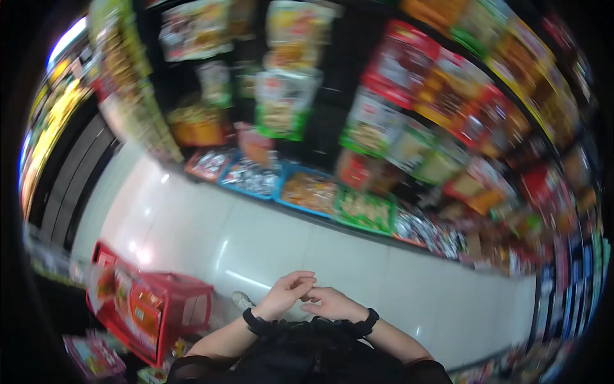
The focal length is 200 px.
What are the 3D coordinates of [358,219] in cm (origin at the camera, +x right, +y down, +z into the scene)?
(24.6, 15.9, 118.2)

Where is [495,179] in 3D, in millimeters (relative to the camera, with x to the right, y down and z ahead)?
(812, -67, 617)

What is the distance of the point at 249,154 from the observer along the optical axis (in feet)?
3.05

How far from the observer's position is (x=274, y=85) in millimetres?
573

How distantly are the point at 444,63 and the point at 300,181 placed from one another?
101.2cm

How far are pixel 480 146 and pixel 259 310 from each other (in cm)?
85.8

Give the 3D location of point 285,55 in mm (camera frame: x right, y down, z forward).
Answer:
(-93, -399, 457)

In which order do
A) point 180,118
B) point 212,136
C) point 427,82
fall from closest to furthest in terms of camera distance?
point 427,82, point 180,118, point 212,136

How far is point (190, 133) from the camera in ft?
2.85

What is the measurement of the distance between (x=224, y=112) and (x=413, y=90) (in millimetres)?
891

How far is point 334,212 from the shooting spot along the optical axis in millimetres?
1139

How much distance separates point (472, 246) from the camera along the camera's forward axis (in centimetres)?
114.4

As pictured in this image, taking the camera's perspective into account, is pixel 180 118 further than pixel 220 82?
Yes

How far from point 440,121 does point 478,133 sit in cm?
17.0

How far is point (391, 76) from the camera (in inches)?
17.92

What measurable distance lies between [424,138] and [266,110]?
0.58 m

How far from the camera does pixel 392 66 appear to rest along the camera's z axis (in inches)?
17.09

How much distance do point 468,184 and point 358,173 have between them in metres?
0.56

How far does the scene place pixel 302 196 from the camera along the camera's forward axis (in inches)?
46.93

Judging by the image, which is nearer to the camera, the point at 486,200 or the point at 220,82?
the point at 220,82

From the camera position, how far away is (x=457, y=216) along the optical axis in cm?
103.1

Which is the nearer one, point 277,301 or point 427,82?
point 277,301

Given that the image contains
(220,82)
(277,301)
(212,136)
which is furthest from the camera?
(212,136)
